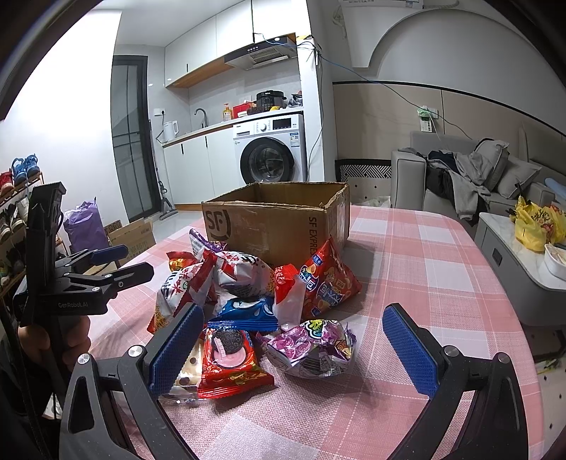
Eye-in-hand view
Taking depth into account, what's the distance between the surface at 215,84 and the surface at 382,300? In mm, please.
3641 mm
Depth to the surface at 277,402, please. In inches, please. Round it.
7 in
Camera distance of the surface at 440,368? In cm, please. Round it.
6 cm
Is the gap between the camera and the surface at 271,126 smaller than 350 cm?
yep
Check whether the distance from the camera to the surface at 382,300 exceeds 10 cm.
yep
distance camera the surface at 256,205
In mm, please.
308 mm
